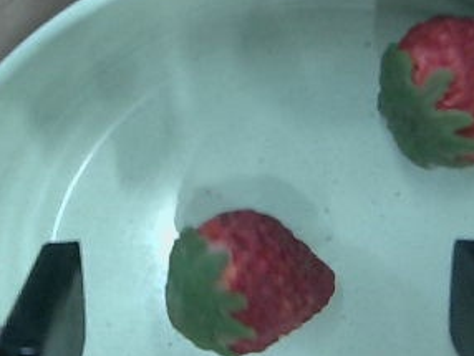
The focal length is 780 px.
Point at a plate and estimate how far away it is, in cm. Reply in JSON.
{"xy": [204, 85], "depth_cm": 17.6}
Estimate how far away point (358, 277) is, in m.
0.196
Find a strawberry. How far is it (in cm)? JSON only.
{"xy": [244, 283], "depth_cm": 16.9}
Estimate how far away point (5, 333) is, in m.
0.115
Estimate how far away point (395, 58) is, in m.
0.158
